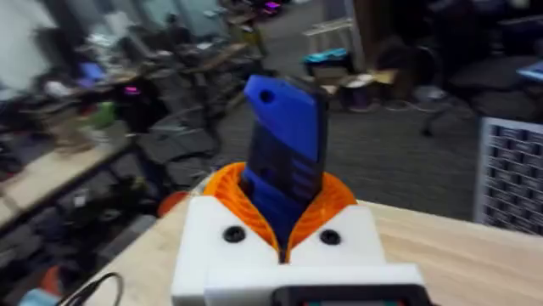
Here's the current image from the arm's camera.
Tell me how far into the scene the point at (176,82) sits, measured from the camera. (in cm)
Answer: 350 centimetres
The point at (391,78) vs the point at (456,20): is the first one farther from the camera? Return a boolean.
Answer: True
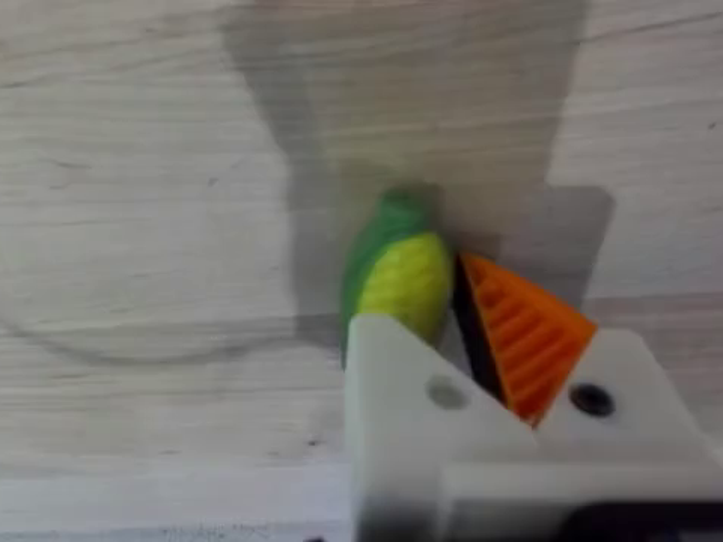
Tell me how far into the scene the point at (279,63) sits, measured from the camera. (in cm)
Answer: 13 centimetres
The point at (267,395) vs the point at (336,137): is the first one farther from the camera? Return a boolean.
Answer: True
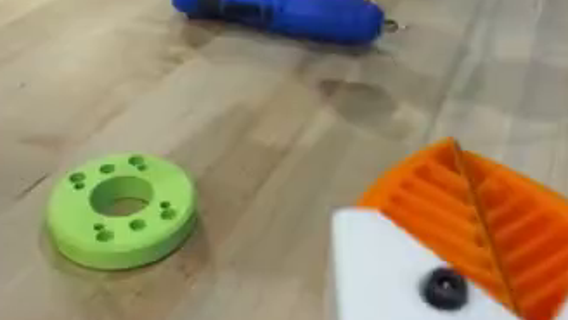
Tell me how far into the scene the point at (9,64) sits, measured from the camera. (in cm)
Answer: 55 centimetres
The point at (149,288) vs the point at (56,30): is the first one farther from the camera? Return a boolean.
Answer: False
